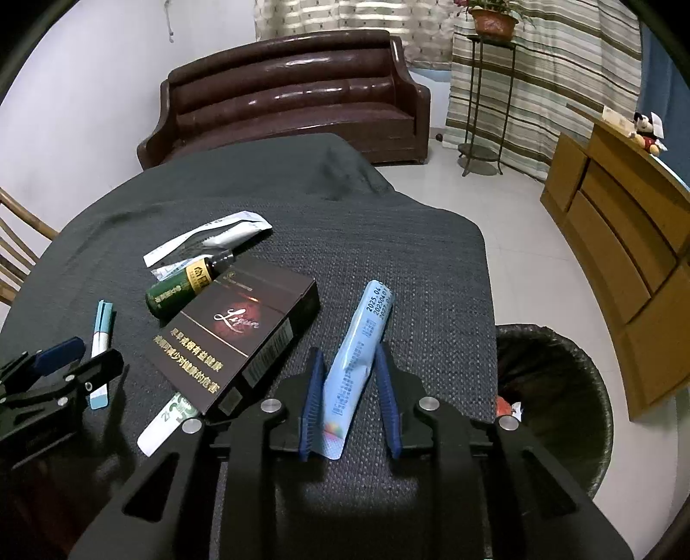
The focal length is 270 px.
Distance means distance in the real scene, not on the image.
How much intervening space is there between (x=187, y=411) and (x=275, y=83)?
6.772 feet

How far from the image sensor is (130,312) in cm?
15.2

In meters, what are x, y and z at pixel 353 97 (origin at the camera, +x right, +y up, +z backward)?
(0.030, 1.310, -1.464)

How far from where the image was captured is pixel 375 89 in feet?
4.686

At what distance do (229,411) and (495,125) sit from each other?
6.480 ft

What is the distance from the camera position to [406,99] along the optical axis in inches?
50.99

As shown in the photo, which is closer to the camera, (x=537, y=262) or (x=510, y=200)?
(x=537, y=262)

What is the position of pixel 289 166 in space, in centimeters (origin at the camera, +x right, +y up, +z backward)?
(-7.9, 16.4, -31.9)

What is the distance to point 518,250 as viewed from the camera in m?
0.985

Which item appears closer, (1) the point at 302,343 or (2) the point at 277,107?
(1) the point at 302,343

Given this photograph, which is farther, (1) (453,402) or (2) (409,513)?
(1) (453,402)

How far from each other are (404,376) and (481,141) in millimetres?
1973

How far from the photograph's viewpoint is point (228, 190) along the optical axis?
287 millimetres

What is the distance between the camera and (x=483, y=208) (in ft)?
3.908

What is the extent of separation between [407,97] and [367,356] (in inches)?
67.57

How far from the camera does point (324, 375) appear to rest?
0.110 metres

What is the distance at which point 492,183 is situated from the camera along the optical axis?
4.469 feet

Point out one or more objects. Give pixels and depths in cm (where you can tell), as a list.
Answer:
- plant stand (483, 108)
- dark cigarette box (233, 332): 10.8 cm
- wooden chair (17, 241)
- black-lined trash bin (556, 396): 22.3 cm
- light blue wrapper (358, 358): 11.0 cm
- green bottle (181, 287): 13.9 cm
